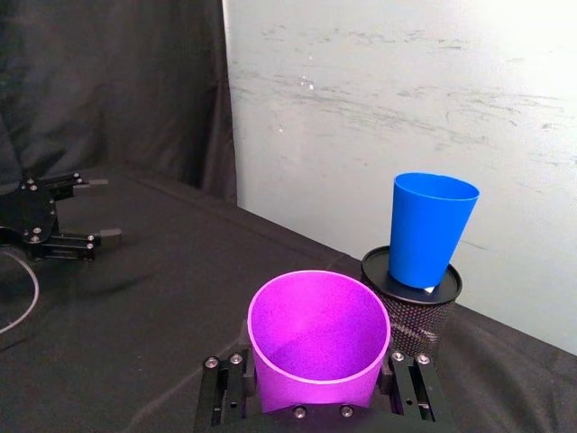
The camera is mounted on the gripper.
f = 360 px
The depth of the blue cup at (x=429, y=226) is 26 centimeters.
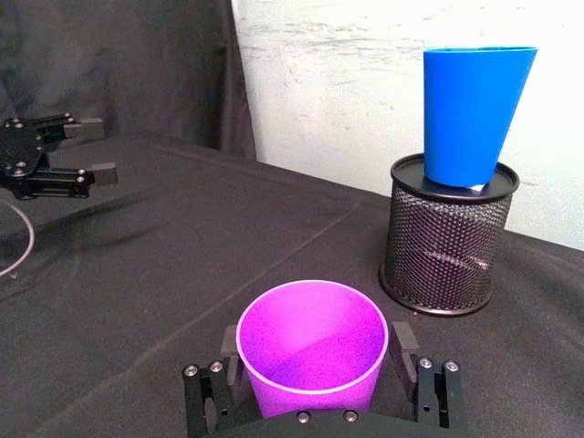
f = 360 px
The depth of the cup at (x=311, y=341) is 17 centimeters.
